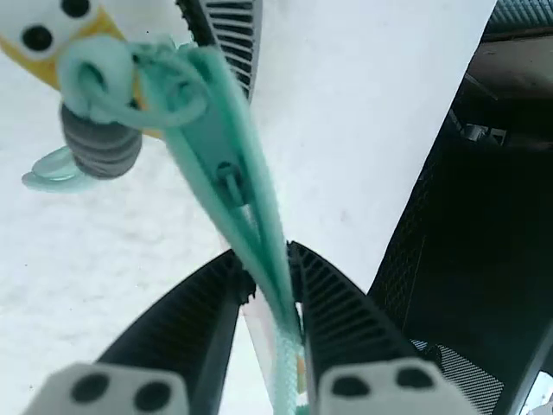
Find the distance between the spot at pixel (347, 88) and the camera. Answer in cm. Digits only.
41.2

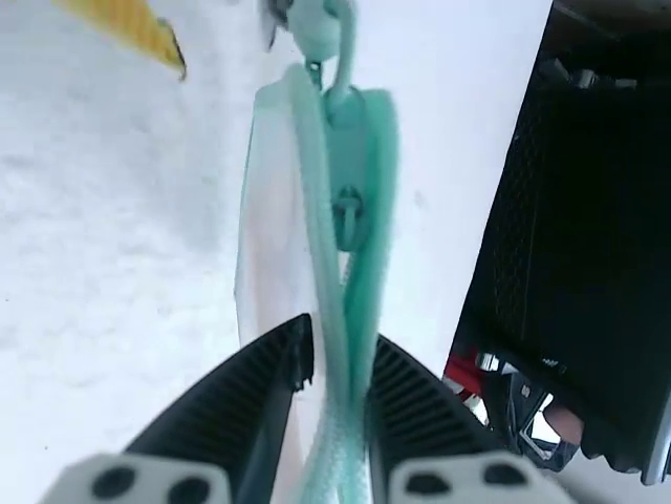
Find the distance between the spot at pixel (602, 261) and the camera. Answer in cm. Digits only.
65.0

